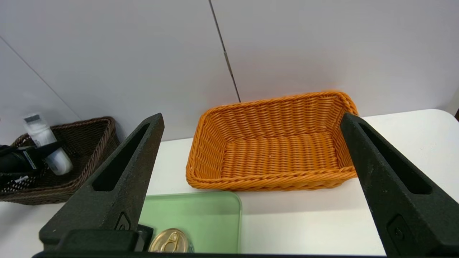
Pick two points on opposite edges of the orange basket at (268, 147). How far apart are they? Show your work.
Physical size ~ 18.0 cm
Opposite edges: (270, 99), (273, 190)
Size in pixels = sqrt((273 - 270)**2 + (190 - 99)**2) = 91 px
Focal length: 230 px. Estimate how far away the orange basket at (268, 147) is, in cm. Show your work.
Distance from the camera = focal length * physical size / size in pixels = 230 * 18.0 / 91 = 45.5 cm
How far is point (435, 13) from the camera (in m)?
0.35
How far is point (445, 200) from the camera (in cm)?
6.9
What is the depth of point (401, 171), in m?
0.08
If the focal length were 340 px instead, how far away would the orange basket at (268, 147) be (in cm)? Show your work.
Distance from the camera = focal length * physical size / size in pixels = 340 * 18.0 / 91 = 67.3 cm
